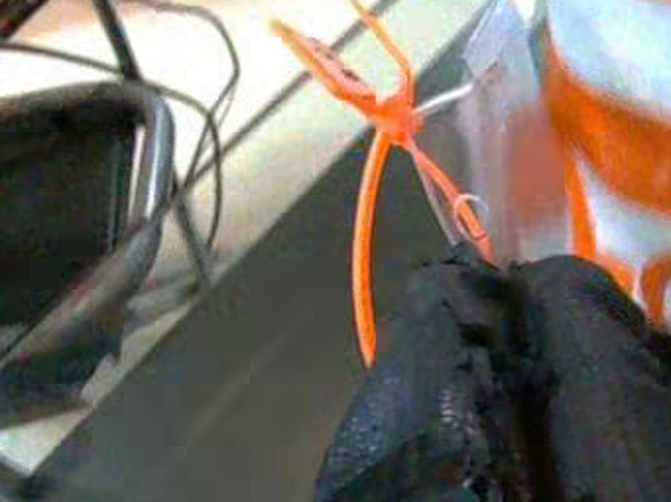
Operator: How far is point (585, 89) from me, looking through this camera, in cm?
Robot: Around 20.6 cm.
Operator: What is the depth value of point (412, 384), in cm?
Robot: Point (412, 384) sits about 6.9 cm away.
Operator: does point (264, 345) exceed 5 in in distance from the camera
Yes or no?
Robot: yes
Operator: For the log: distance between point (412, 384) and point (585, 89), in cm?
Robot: Best guess: 15.9 cm.
